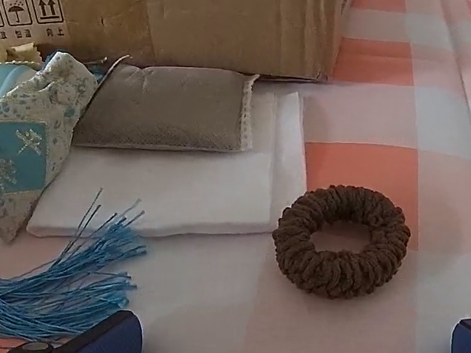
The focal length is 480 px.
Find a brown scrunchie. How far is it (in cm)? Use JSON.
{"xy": [331, 274], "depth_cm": 15.3}
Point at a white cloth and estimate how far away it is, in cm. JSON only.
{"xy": [201, 192], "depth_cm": 19.1}
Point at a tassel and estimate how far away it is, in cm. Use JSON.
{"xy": [50, 303], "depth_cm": 15.8}
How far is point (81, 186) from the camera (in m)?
0.189
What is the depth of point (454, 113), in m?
0.242
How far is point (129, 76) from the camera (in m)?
0.225
